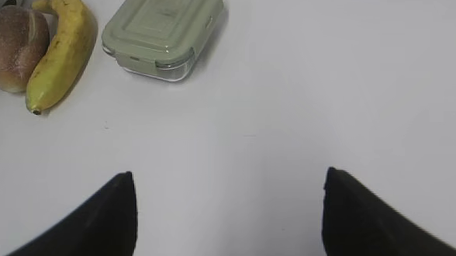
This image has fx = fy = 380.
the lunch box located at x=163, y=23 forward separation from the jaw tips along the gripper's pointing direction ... 31 cm
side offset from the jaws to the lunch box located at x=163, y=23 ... left 6 cm
